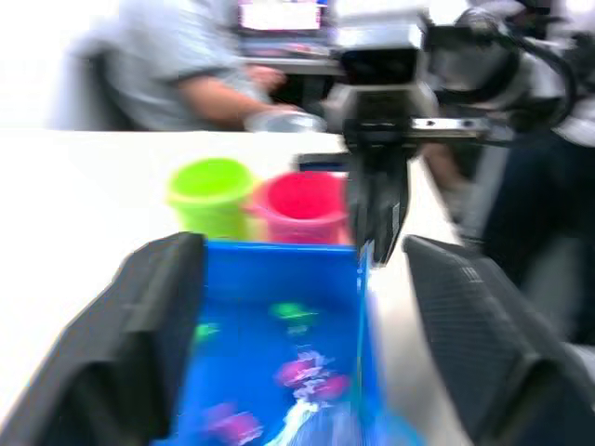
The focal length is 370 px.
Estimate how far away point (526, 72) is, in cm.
27.5
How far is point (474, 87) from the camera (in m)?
0.284
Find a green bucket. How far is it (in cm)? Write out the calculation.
Pixel: (197, 199)
Edge pixels: (168, 194), (244, 200)
Size in pixels = √((244 − 168)² + (200 − 194)²) = 76 px
Physical size ≈ 8.5 cm
Distance = focal length × physical size / size in pixels = 370 × 8.5 / 76 = 41.4 cm
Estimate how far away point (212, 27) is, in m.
0.954
